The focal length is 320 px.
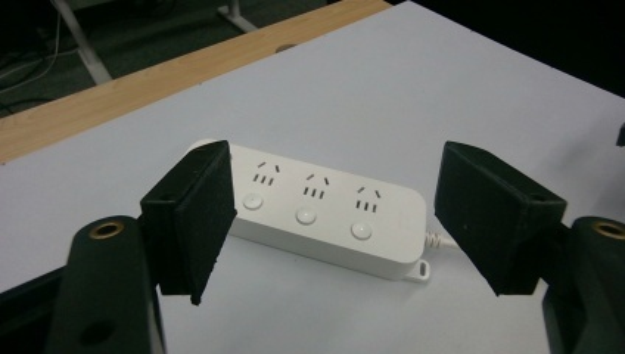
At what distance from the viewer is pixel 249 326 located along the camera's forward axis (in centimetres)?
21.7

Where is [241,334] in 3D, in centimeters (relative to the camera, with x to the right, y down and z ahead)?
(-4.7, 10.6, 21.4)

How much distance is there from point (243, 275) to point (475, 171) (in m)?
0.193

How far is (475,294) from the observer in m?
0.237

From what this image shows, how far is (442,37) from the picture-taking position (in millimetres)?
476

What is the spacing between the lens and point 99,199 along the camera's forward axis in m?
0.274

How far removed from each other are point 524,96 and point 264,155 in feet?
1.106

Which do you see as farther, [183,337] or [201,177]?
[183,337]

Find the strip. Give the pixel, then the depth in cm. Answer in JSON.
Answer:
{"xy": [325, 211], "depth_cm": 24.1}

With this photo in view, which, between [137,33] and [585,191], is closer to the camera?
[585,191]

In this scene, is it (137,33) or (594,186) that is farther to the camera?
(137,33)

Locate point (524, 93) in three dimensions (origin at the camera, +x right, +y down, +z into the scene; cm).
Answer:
(26.8, -10.4, 39.8)

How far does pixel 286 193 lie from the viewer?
249 mm

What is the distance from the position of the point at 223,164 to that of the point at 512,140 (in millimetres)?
347

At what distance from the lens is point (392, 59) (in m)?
0.432

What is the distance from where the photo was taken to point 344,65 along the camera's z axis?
1.375ft

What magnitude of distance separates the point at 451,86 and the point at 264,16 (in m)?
1.850

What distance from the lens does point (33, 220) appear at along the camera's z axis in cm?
25.9
